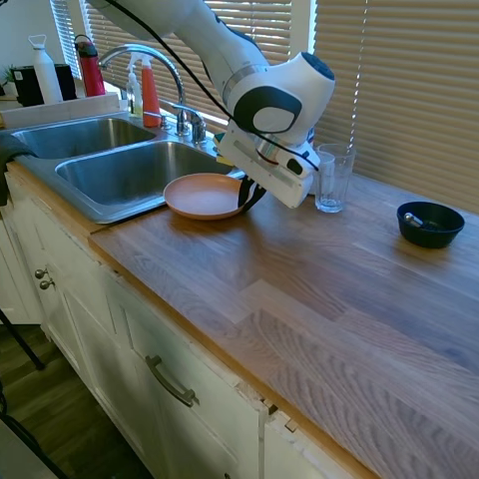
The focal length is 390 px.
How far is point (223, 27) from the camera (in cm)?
59.0
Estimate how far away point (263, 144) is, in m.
0.690
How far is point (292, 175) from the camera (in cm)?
70.9
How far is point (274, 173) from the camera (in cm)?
74.1
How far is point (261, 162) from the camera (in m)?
0.744
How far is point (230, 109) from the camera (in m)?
0.596
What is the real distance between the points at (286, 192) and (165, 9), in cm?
39.7
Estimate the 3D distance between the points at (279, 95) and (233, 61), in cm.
9.5
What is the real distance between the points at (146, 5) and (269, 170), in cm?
38.5
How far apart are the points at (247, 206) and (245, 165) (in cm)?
9.5
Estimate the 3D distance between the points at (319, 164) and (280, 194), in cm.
9.2
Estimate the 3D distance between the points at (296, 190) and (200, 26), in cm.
31.1
